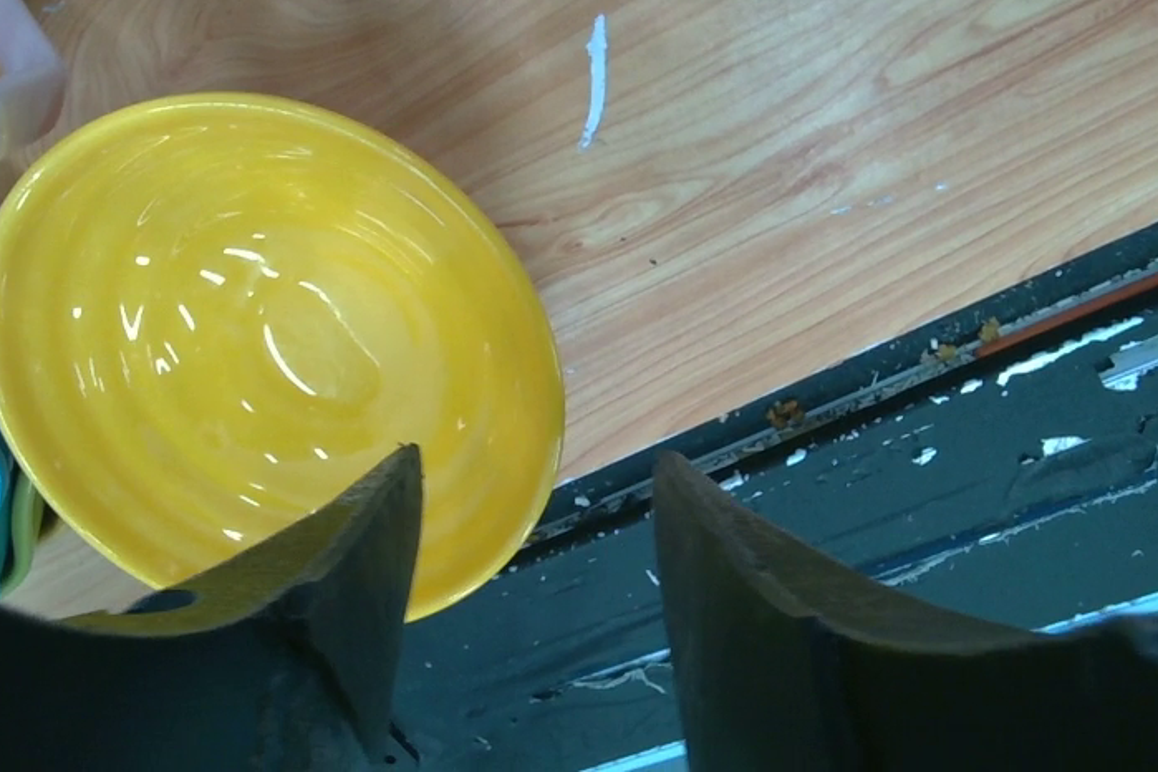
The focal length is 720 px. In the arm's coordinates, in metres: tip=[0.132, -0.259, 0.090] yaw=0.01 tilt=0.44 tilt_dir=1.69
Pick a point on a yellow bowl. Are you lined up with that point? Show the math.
Yellow bowl: at (260, 315)
Where the gripper would land: (540, 440)
Error right in the image ≈ -0.080 m
Error up in the image ≈ 0.011 m
Image right, in the arm's axes = (cos(yaw), sin(yaw)) = (cos(0.01), sin(0.01)) = (1.000, 0.010)
Image up, in the arm's axes = (-sin(yaw), cos(yaw)) = (-0.010, 1.000)
Move = error right × image right + error up × image up = -0.080 × (1.000, 0.010) + 0.011 × (-0.010, 1.000) = (-0.080, 0.010) m
Target = tip + move = (0.132, -0.259) + (-0.080, 0.010) = (0.052, -0.249) m
Length of the move = √((-0.080)² + 0.010²) = 0.081 m
Lined up (within 0.02 m)? 0.081 ≥ 0.02, so no
